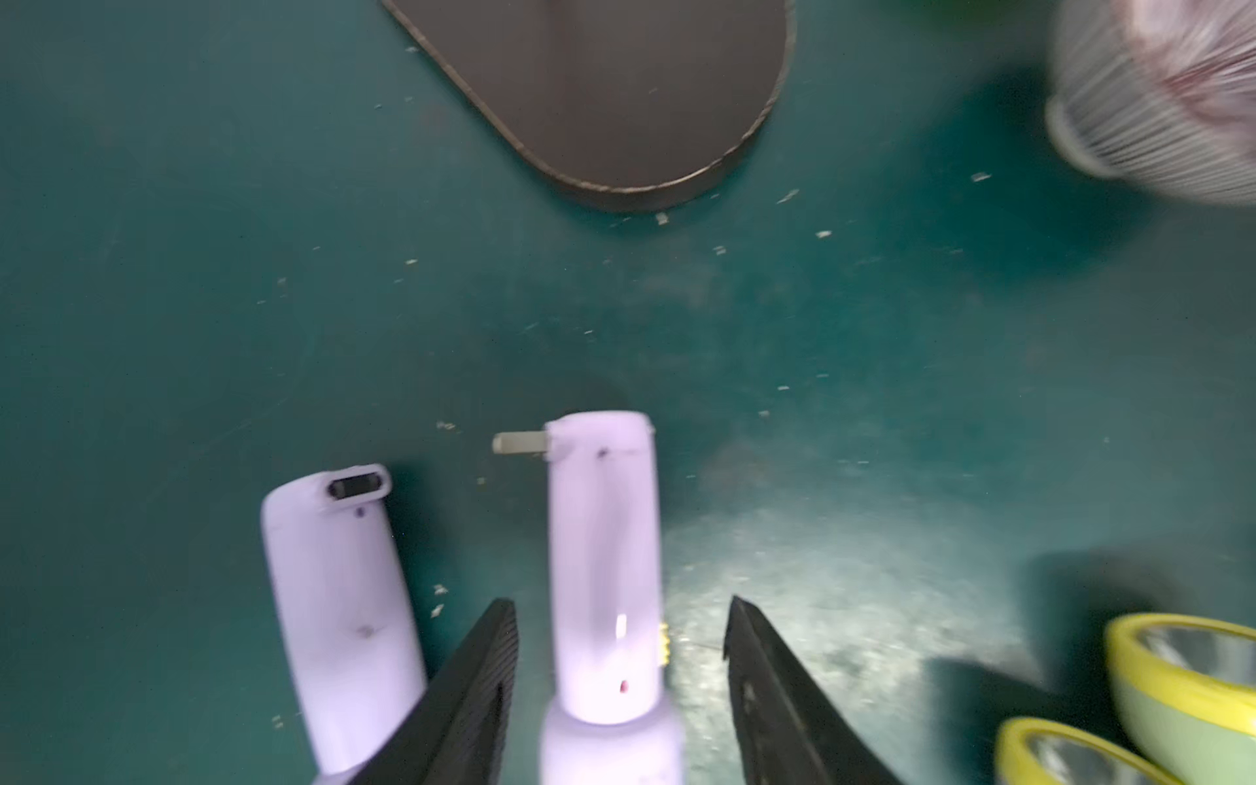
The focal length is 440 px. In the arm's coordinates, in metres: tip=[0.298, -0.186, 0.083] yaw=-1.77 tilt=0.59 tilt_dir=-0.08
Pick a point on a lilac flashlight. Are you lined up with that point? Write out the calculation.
Lilac flashlight: pixel (606, 542)
Where the gripper would land: (631, 573)
Gap right in the image ~ -0.007 m
Gap up in the image ~ 0.009 m
Image right, in the arm's axes = (cos(yaw), sin(yaw)) = (cos(-1.77), sin(-1.77)) = (-0.198, -0.980)
Image up, in the arm's axes = (-sin(yaw), cos(yaw)) = (0.980, -0.198)
Move = gap right * image right + gap up * image up = -0.007 * (-0.198, -0.980) + 0.009 * (0.980, -0.198) = (0.010, 0.005) m
Target = tip + move = (0.298, -0.186) + (0.010, 0.005) = (0.308, -0.181) m
Distance to move = sqrt(0.010**2 + 0.005**2) = 0.011 m
Lined up (within 0.02 m)? 0.011 < 0.02, so yes
